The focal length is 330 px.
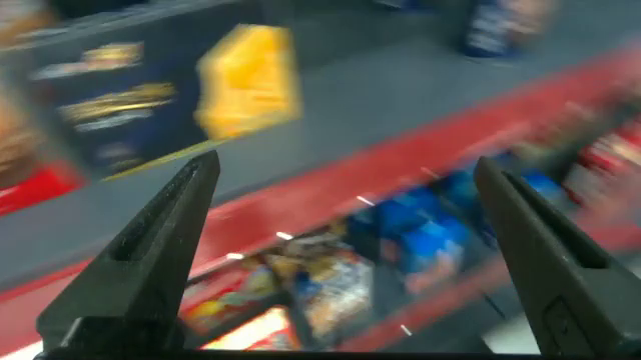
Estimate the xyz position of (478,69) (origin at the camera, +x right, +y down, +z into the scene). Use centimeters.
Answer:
(15.6, -11.4, 32.4)

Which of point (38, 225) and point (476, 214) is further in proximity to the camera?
point (476, 214)

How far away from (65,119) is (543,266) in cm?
26.7

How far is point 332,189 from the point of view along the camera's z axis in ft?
0.787

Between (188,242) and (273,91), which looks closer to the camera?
(188,242)

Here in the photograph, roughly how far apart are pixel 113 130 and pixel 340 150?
16.2 cm

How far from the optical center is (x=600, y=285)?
73 millimetres

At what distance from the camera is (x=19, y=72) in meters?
0.188

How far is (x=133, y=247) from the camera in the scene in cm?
8.3

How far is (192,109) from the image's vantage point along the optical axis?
243mm

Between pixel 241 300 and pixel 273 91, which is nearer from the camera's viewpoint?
pixel 273 91

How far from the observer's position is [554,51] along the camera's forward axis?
35.8 cm

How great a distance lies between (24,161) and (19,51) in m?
0.065

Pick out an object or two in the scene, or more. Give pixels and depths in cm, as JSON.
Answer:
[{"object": "red edge strip", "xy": [331, 190], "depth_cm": 24.0}]

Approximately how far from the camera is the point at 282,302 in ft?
1.830

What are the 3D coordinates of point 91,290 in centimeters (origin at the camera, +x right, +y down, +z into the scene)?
(-4.9, 2.3, 6.9)

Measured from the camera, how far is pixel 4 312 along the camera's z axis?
7.34 inches

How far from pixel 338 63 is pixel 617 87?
0.946 feet
